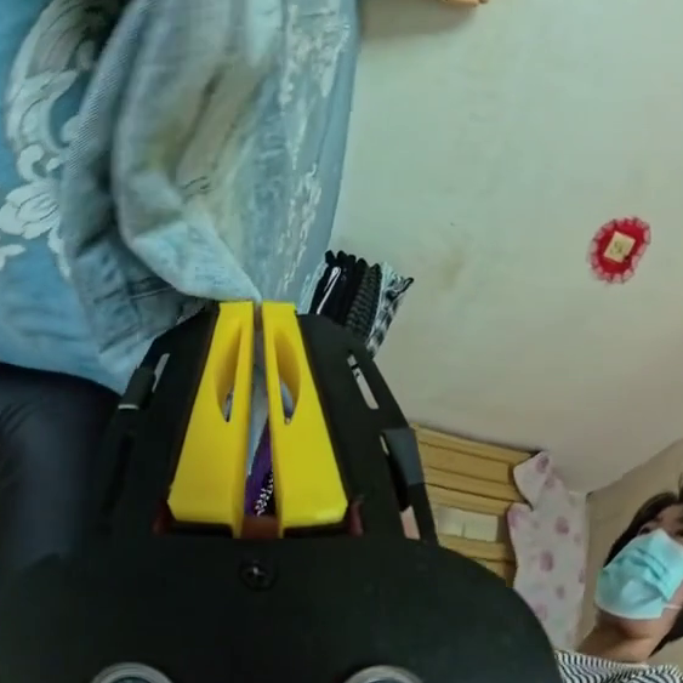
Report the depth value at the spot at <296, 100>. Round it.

Approx. 0.5 m

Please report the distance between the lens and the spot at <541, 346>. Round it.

Approx. 1.6 m

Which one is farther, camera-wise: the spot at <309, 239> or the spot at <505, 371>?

The spot at <505, 371>

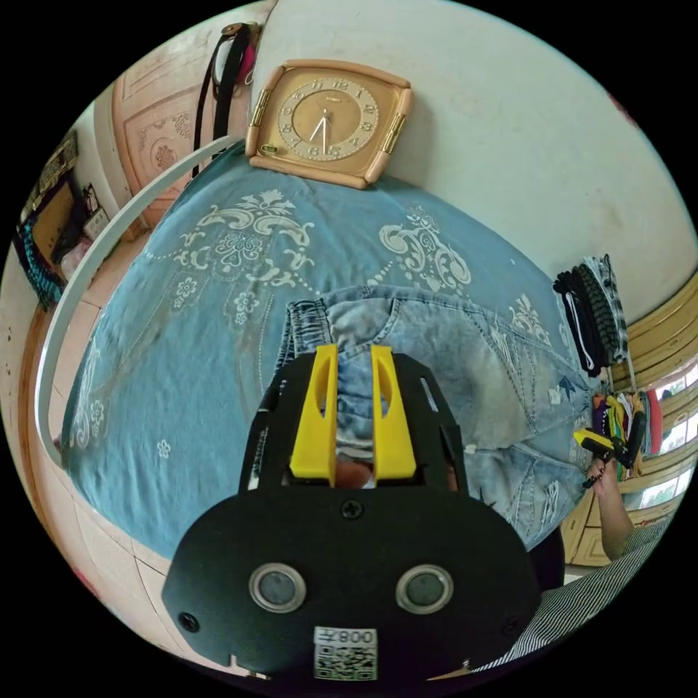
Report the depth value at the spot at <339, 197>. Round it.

Approx. 0.4 m

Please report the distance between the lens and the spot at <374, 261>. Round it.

Approx. 0.4 m

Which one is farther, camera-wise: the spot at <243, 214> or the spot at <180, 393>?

The spot at <243, 214>

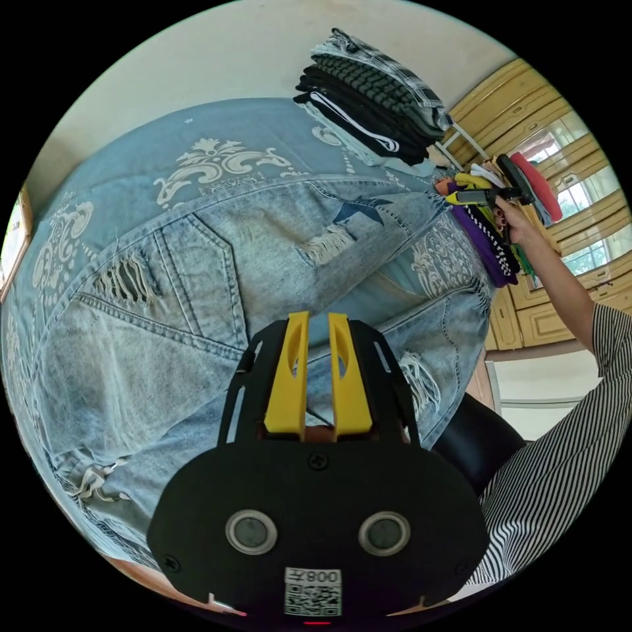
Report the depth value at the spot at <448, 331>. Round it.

Approx. 0.3 m

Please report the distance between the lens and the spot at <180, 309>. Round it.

Approx. 0.2 m

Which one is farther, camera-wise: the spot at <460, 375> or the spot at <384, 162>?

The spot at <384, 162>

